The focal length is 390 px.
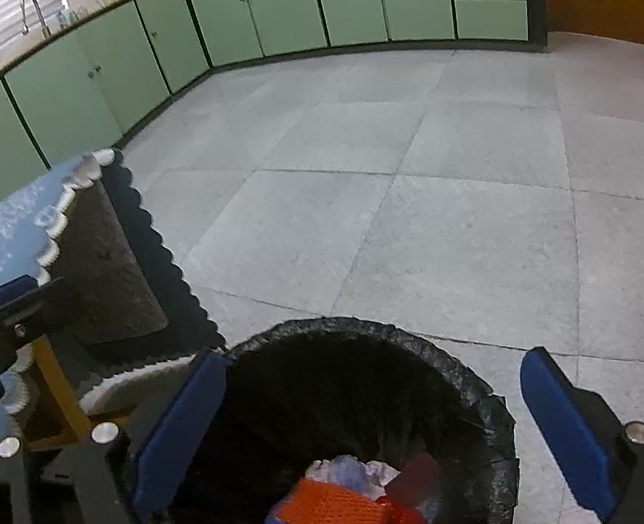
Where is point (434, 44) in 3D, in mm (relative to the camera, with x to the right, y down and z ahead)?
(549, -1125, 1721)

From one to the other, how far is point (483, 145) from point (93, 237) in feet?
3.395

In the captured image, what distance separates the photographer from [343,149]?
122.7 cm

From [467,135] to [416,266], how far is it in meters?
0.558

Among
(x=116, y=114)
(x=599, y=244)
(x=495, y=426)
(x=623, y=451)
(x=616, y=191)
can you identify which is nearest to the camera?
(x=623, y=451)

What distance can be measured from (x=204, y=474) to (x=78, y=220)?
389 millimetres

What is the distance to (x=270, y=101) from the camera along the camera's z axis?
170.6 cm

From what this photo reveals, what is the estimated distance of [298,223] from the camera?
40.39 inches

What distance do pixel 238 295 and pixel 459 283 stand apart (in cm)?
50.0

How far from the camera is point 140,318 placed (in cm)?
65.1

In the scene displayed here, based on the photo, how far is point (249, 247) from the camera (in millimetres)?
1012

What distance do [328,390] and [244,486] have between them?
0.170 metres

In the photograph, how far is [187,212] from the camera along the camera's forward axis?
4.017 ft

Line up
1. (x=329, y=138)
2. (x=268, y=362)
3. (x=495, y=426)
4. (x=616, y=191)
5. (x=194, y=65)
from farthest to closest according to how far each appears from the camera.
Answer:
(x=194, y=65)
(x=329, y=138)
(x=616, y=191)
(x=268, y=362)
(x=495, y=426)

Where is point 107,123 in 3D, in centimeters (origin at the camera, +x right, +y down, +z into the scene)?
(-120.1, -73.2, 180.0)

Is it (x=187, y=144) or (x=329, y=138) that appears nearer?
(x=329, y=138)

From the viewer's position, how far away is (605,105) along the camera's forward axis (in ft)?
3.488

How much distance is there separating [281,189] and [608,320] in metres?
0.936

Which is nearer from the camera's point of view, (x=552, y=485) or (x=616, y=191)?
(x=552, y=485)

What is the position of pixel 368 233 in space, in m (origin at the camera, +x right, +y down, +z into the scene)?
(0.110, -0.069, 0.928)

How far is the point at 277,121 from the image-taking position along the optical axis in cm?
152.2

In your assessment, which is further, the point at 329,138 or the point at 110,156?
the point at 329,138

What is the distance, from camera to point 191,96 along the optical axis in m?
2.173
